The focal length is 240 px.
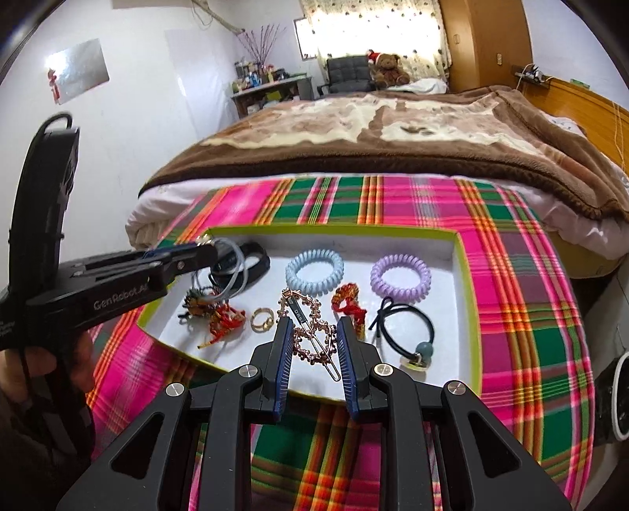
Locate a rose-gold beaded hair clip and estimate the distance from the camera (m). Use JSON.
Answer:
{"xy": [311, 326], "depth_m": 0.130}

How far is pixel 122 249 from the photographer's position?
1.13 metres

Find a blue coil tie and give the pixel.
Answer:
[315,269]

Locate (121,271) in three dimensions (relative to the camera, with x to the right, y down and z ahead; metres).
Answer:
(-0.099, 0.004, 0.097)

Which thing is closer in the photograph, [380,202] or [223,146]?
[380,202]

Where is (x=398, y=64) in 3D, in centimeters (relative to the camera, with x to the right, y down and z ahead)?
(82.7, -192.5, 163.1)

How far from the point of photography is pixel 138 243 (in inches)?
27.58

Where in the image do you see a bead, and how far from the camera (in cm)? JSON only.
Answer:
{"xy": [424, 350], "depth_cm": 14.3}

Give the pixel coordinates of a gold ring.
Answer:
(262, 318)

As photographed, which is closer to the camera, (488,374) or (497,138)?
(488,374)

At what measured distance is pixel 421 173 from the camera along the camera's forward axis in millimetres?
417

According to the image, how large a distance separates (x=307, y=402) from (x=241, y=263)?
14.5 centimetres

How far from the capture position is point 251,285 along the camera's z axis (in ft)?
0.77

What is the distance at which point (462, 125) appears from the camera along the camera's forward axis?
2.440 ft

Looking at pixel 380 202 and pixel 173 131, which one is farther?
pixel 173 131

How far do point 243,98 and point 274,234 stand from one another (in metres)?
2.52

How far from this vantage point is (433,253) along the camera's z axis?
20.6 cm

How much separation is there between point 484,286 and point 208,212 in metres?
0.40

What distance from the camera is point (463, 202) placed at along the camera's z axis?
0.26 meters

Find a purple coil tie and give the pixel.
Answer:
(400,277)

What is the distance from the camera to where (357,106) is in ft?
3.41

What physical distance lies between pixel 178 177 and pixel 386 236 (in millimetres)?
665
